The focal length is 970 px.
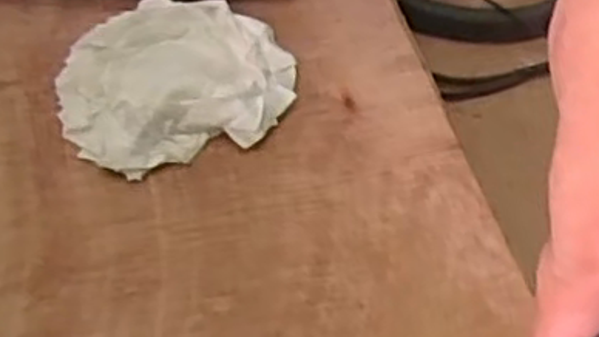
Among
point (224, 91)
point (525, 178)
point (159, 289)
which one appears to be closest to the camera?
point (159, 289)

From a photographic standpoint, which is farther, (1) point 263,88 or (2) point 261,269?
(1) point 263,88

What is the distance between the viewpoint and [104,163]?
705mm

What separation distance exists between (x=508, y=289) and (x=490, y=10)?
23.83 inches

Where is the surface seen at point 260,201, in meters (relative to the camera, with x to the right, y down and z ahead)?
(-0.028, 0.024, 0.702)

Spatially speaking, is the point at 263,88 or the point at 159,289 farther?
the point at 263,88

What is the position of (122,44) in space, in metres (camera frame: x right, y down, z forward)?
(-0.140, -0.098, 0.765)

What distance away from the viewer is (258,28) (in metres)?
0.782

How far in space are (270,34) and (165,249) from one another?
0.207m

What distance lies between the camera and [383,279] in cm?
66.7

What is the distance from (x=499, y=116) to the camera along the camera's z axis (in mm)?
1178

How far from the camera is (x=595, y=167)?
165 mm

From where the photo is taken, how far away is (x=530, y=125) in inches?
46.52

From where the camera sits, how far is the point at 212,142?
0.725 meters

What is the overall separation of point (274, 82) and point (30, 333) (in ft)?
0.837

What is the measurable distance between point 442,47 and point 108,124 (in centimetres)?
58.6

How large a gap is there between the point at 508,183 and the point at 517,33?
0.637 feet

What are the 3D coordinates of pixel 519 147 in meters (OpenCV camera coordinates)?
(0.267, -0.025, 1.170)

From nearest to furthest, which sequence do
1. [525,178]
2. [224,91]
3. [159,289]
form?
[159,289], [224,91], [525,178]

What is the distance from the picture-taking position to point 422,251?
0.679 metres

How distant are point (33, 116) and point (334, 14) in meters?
0.257

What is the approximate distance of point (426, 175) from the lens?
716 millimetres

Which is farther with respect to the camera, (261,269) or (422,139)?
(422,139)
